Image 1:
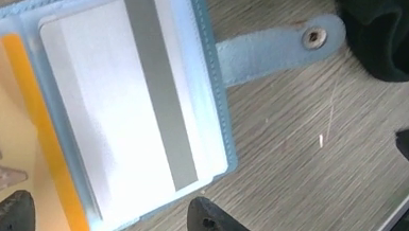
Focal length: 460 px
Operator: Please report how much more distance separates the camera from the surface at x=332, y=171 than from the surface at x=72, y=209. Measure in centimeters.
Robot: Around 14.1 centimeters
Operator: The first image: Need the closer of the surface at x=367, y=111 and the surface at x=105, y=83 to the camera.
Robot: The surface at x=105, y=83
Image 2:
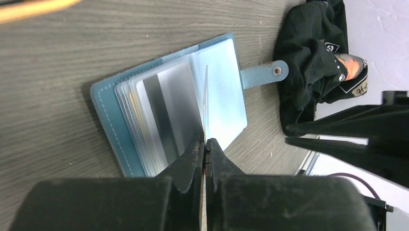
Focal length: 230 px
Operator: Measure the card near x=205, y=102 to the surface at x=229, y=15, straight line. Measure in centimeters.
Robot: Around 10.2 centimeters
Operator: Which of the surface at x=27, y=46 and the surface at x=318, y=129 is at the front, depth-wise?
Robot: The surface at x=27, y=46
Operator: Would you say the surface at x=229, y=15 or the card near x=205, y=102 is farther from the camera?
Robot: The surface at x=229, y=15
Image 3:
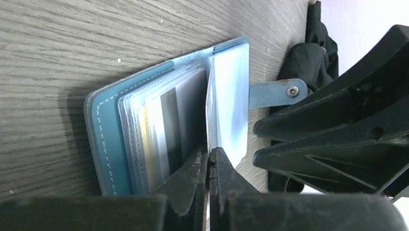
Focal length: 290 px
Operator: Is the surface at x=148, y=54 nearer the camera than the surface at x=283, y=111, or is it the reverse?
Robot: The surface at x=148, y=54
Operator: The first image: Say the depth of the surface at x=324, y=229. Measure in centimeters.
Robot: Around 31.5 centimeters
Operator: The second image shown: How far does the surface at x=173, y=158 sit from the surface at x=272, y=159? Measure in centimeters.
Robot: Around 24.1 centimeters
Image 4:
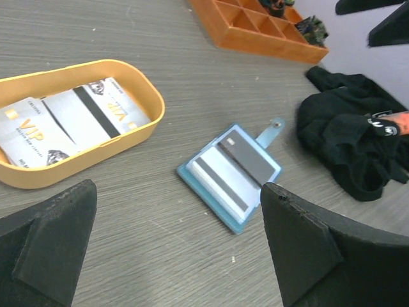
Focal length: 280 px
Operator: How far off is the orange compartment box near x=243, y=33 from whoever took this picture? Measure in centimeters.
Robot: Around 54.6 centimeters
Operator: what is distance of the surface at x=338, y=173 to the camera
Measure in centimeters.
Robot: Around 48.3 centimeters
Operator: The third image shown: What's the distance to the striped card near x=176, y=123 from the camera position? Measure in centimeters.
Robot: Around 12.5 centimeters
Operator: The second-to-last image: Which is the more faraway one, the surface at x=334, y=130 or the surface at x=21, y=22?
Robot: The surface at x=334, y=130
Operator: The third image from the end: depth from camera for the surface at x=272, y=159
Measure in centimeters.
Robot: Around 35.8 centimeters
